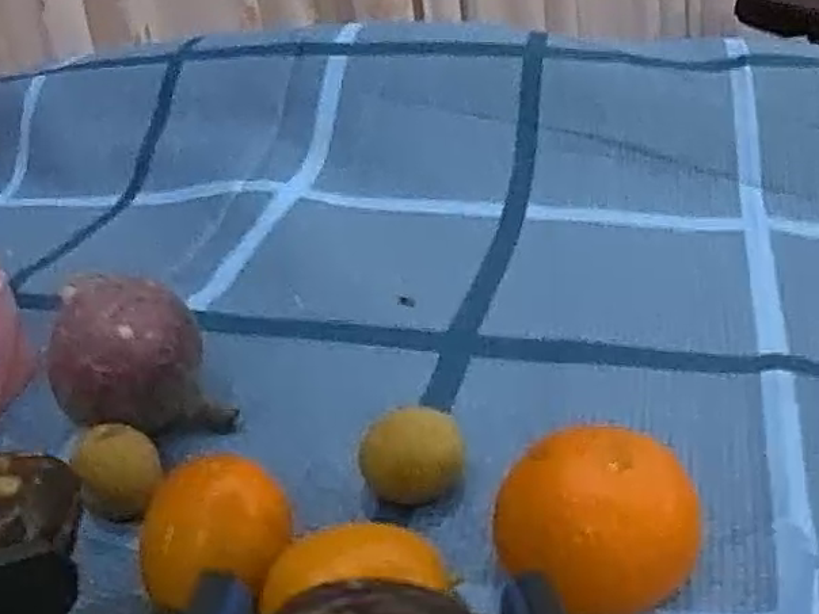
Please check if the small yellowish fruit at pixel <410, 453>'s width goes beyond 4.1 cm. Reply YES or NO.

NO

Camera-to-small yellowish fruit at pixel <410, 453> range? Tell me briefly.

Maybe 21.0 cm.

